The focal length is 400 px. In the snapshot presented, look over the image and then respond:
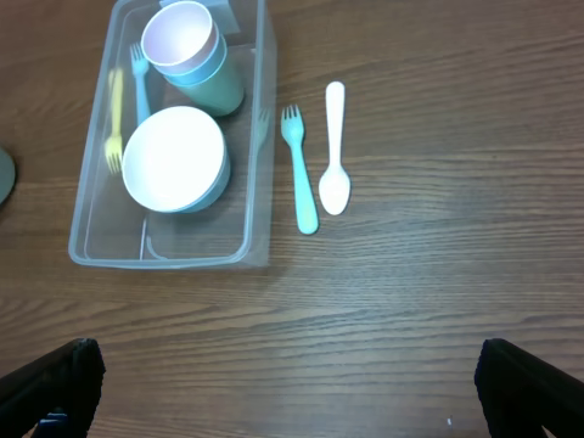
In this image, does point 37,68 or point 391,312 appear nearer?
point 391,312

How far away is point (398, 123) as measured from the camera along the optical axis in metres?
0.432

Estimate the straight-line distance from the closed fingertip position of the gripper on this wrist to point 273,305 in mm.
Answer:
320

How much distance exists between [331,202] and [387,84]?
153 mm

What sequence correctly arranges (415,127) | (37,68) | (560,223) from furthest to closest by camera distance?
(37,68), (415,127), (560,223)

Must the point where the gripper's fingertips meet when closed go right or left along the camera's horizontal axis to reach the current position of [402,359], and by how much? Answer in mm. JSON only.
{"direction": "right", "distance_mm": 104}

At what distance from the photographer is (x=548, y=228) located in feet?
1.207

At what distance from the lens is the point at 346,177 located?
1.397ft

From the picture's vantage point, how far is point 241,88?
1.547ft

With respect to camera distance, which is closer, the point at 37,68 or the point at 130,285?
the point at 130,285

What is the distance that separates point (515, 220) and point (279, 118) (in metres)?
0.274

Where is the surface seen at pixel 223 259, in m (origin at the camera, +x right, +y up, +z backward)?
(-0.058, -0.034, -0.330)

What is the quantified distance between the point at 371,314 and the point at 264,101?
23.7cm

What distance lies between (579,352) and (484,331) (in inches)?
2.90

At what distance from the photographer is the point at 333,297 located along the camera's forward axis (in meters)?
0.398

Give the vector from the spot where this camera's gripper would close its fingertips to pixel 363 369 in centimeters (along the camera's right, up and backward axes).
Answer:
(6.9, -10.7, -27.8)

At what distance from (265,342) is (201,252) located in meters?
0.125

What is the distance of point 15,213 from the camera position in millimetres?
529

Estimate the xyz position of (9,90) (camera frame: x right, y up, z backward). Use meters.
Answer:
(-0.444, 0.201, -0.603)

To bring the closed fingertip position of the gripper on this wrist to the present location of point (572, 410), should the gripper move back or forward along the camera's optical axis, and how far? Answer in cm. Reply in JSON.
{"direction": "back", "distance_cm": 2.9}

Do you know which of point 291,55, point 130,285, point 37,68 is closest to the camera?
point 130,285

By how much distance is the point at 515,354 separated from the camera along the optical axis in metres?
0.083

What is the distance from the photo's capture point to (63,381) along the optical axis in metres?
0.079

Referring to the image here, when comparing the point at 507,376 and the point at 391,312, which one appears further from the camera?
the point at 391,312

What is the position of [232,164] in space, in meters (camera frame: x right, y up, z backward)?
(-0.070, 0.064, -0.468)

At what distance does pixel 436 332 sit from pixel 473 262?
0.248ft

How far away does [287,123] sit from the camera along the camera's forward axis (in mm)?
455
